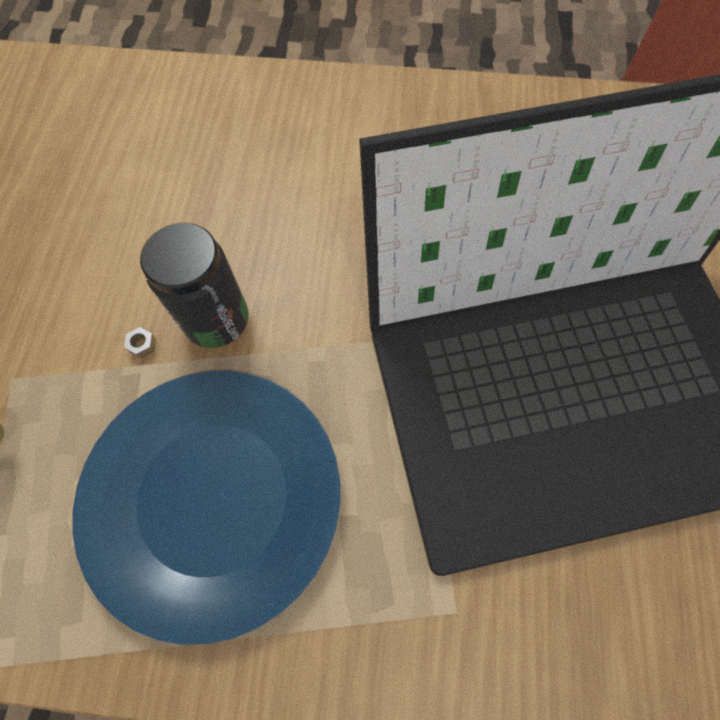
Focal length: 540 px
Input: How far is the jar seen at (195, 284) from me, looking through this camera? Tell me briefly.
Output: That's 44.8cm.
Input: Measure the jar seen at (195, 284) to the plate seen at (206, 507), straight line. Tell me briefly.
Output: Best guess: 20.2cm.
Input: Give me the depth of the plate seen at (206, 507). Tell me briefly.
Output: It's roughly 49.2cm from the lens.
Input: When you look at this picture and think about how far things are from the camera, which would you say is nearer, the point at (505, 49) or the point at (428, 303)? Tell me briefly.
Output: That would be the point at (428, 303).
